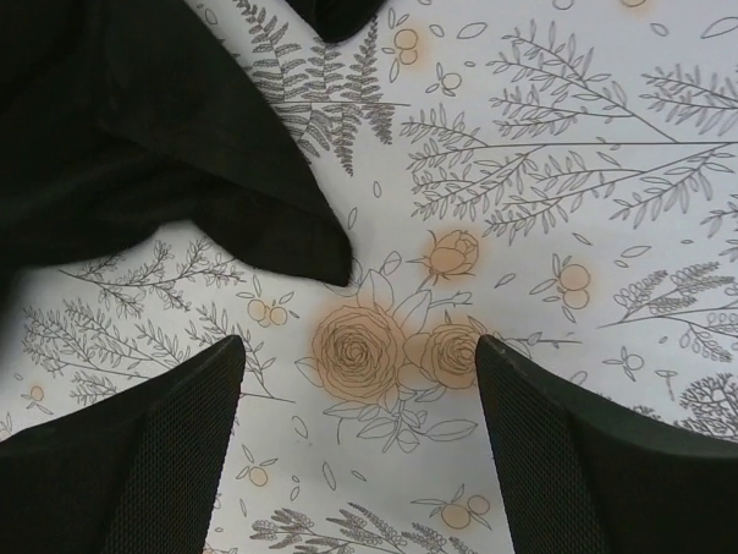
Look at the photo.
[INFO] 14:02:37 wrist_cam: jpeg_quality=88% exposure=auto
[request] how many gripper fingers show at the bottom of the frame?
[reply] Two gripper fingers are visible.
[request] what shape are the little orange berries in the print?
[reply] The berries are round.
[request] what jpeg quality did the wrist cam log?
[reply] The log shows a jpeg quality of 88%.
[request] How far into the scene is the floral table cover located at 583,169, counting from the camera in centimeters? Just the number.
[reply] 17.1
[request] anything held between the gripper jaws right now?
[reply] No, nothing held
[request] What depth does the camera see the spot at pixel 681,415 at in centimeters? Just the number.
[reply] 16.9
[request] Can you measure the floral table cover located at 583,169 to the spot at pixel 99,281 in centimeters? Just the number.
[reply] 22.0
